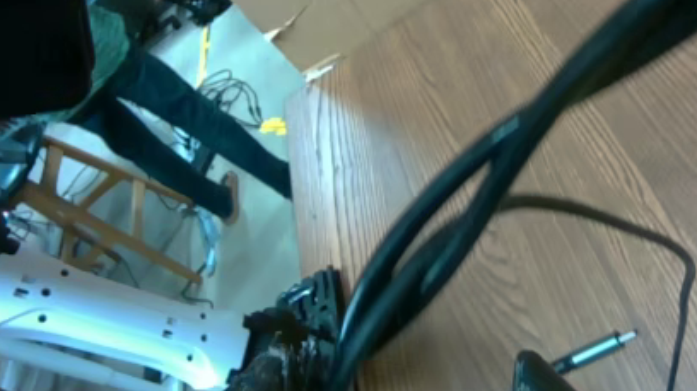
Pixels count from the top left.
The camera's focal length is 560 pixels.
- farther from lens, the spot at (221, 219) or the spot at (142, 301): The spot at (221, 219).
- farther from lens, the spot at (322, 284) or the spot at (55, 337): The spot at (322, 284).
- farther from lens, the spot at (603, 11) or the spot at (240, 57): The spot at (240, 57).
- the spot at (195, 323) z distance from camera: 0.484 metres.
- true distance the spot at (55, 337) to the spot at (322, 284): 0.315 metres.
